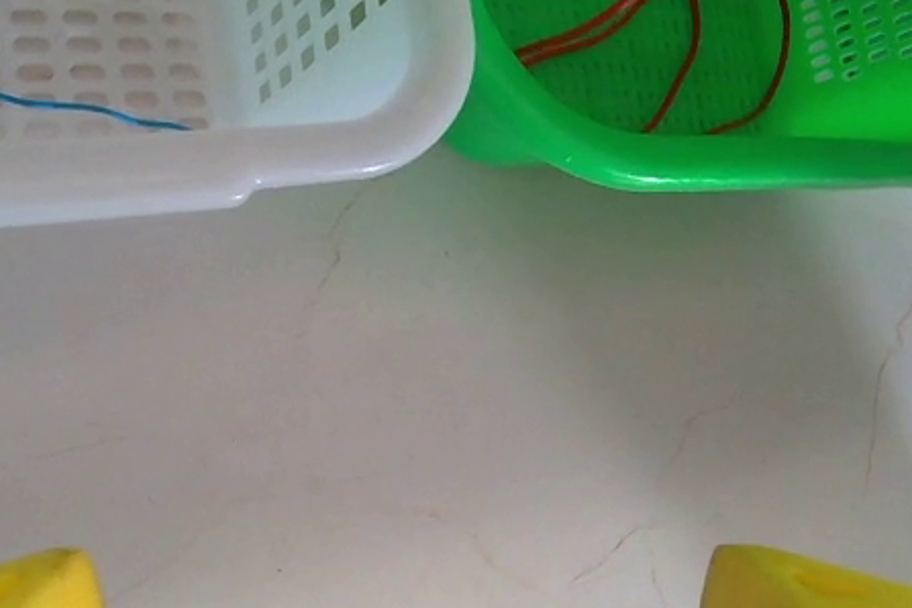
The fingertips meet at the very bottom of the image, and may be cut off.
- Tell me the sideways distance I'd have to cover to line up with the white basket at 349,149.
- 11 mm left.
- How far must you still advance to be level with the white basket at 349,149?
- About 108 mm.
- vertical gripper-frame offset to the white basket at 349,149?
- 22 mm up.
